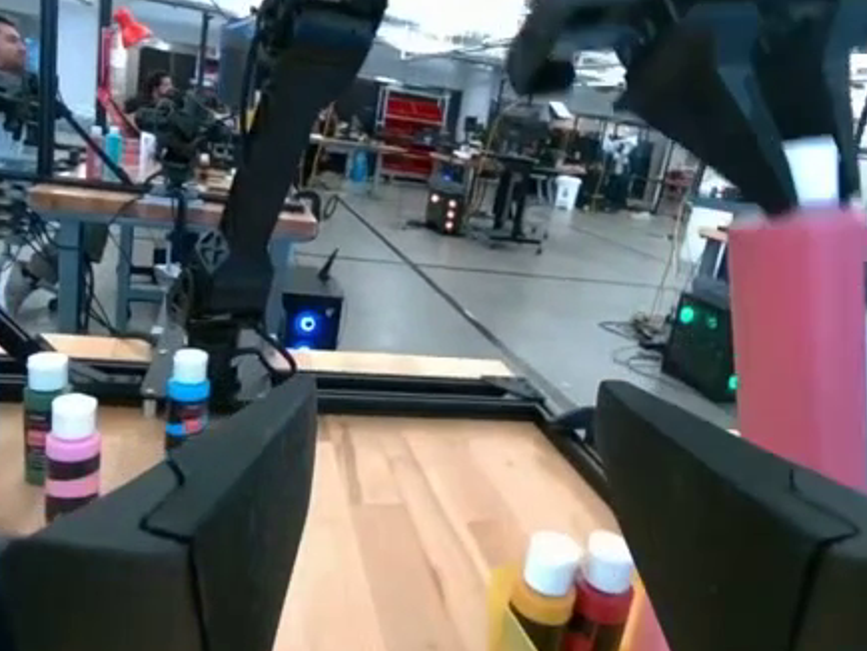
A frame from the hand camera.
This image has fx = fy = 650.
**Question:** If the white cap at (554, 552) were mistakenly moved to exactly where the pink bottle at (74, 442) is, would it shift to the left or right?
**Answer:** left

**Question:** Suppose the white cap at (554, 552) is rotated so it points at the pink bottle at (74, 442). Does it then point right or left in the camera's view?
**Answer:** left

